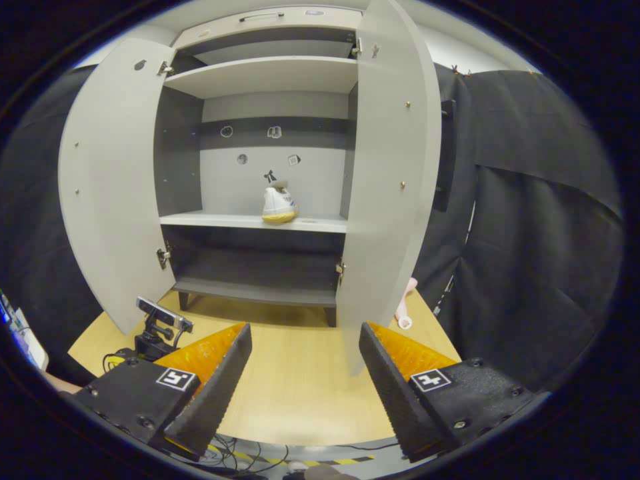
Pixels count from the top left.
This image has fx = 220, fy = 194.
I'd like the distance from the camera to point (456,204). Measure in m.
Its depth is about 0.931 meters.
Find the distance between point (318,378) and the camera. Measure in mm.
I'd estimate 399 millimeters.
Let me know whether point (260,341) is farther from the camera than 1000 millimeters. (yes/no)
no
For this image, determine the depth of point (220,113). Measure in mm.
Somewhere near 551 millimeters.
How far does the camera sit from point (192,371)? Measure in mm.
I'd say 71 millimeters.
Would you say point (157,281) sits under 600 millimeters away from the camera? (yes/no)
yes
